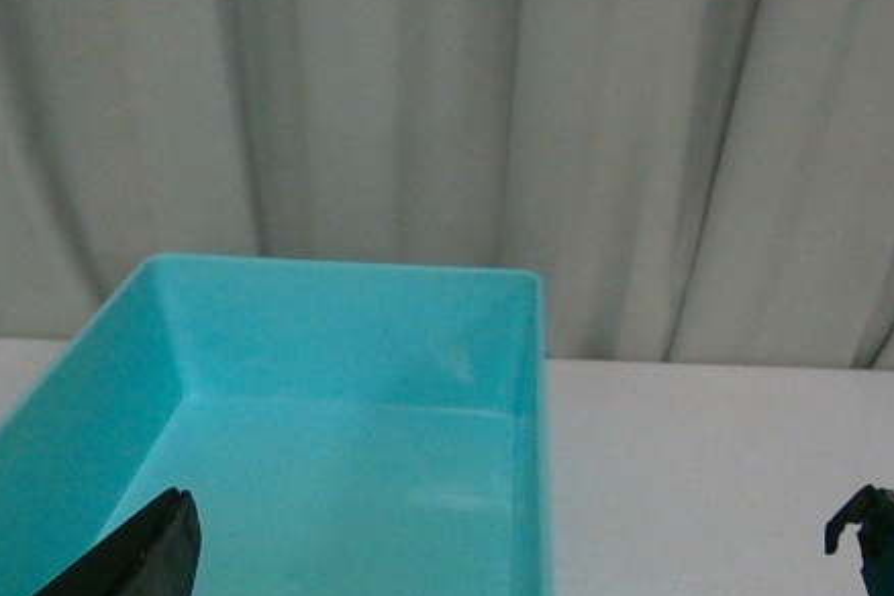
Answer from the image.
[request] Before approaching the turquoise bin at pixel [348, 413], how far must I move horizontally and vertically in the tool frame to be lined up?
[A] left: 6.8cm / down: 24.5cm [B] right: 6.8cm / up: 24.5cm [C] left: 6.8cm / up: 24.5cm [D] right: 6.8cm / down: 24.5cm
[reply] [A] left: 6.8cm / down: 24.5cm
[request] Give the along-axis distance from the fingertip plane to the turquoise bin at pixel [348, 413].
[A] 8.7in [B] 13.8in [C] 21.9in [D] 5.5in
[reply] [B] 13.8in
